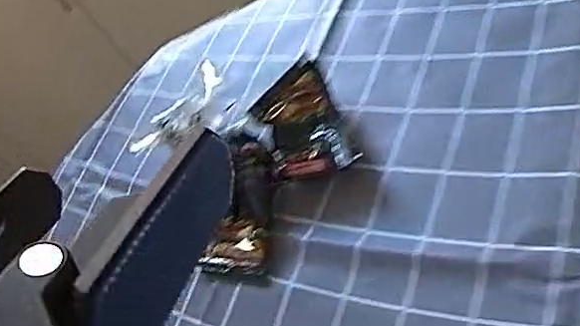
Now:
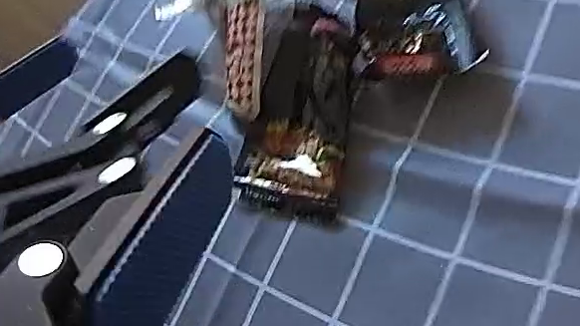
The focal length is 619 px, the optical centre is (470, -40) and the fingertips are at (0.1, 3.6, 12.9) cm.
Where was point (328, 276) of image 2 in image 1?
[264, 319]
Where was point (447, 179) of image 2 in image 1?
[339, 244]
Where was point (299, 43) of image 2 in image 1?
[234, 160]
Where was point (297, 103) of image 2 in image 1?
[236, 202]
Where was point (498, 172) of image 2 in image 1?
[372, 236]
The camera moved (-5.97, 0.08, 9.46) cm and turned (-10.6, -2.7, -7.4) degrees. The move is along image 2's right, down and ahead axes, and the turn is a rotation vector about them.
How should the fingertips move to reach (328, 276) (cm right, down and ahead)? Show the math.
In image 1: (264, 319)
Lens distortion: too large to triangulate
Depth ≈ 20.0 cm
Right of the camera ≈ -5.2 cm
Down from the camera ≈ 11.6 cm
Offset = (right, down, depth) - fingertips = (-5.2, 11.6, 20.0) - (0.1, 3.6, 12.9) = (-5.3, 8.0, 7.1) cm
Is that point where the fingertips would close? no
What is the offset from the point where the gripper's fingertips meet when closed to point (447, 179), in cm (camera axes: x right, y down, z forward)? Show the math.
In image 1: (339, 244)
Lens distortion: too large to triangulate
Depth ≈ 21.5 cm
Right of the camera ≈ -0.8 cm
Down from the camera ≈ 8.0 cm
Offset = (right, down, depth) - fingertips = (-0.8, 8.0, 21.5) - (0.1, 3.6, 12.9) = (-0.9, 4.4, 8.6) cm
Is that point where the fingertips would close? no
